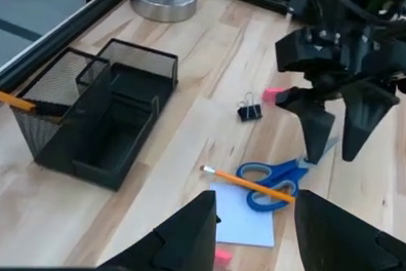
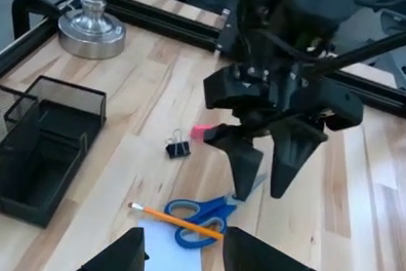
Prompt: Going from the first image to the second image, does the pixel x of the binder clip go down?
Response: Yes

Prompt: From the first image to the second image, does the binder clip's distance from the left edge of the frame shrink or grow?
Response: Shrink

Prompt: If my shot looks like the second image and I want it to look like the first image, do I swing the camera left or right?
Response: Left

